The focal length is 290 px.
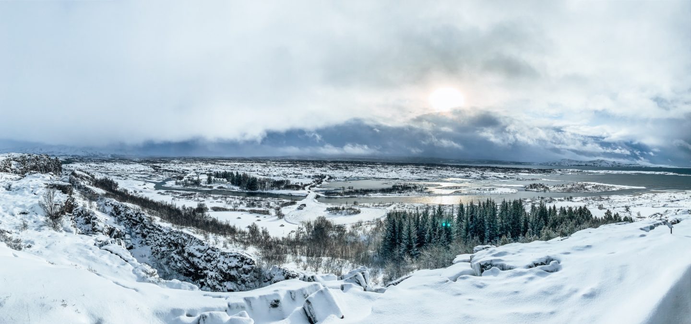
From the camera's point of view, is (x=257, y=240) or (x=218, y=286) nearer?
(x=218, y=286)

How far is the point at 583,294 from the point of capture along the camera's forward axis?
9875 millimetres

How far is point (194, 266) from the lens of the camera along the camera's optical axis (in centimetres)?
2467

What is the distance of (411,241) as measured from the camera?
129 ft

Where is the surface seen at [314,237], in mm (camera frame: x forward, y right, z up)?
(45969, -5001, -11949)

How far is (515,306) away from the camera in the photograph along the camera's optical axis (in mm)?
10242

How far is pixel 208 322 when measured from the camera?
10.7 m

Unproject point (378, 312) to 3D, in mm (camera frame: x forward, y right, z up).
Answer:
(10562, 1202, -5500)

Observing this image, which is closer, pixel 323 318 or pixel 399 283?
pixel 323 318

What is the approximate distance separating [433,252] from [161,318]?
3041cm

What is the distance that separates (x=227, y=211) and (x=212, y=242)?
39.3m

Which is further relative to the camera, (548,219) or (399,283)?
(548,219)

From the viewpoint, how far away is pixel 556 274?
1223cm

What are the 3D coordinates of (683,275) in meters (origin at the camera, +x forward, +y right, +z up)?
(8.26, 9.66, -3.26)

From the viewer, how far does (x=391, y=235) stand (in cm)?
4059

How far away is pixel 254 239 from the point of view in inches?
1612

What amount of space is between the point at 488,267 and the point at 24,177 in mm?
57043

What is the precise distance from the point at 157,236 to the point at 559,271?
106ft

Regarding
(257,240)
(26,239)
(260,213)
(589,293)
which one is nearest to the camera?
(589,293)

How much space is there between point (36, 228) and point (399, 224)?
3649 centimetres

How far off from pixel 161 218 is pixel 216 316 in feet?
131

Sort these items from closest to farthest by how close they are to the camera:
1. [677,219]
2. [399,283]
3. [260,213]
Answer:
[399,283] → [677,219] → [260,213]

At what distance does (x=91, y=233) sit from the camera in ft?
81.5
